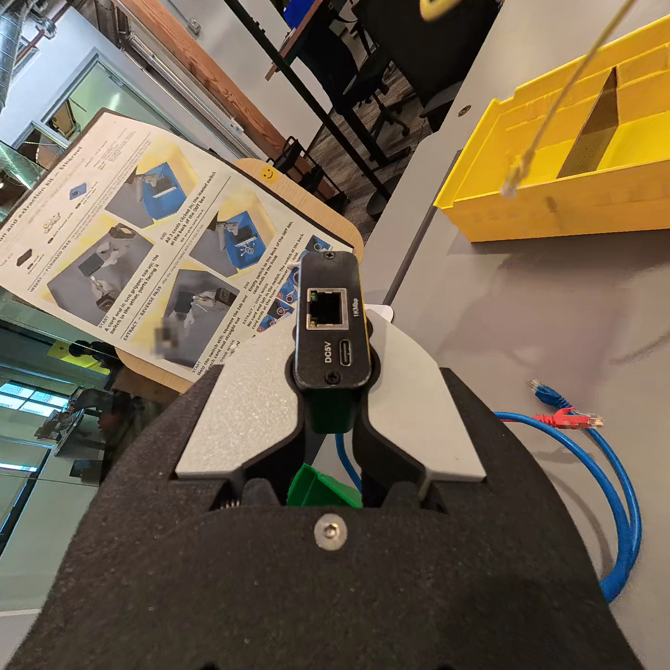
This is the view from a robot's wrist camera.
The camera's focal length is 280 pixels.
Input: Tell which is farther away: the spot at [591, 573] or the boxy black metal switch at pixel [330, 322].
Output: The boxy black metal switch at pixel [330, 322]
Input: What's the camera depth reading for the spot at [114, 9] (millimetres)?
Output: About 2794 mm
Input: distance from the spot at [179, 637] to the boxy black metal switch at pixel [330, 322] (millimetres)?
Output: About 74 mm
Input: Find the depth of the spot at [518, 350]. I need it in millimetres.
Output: About 342 mm
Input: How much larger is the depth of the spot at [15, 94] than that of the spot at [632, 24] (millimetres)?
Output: About 2079 mm
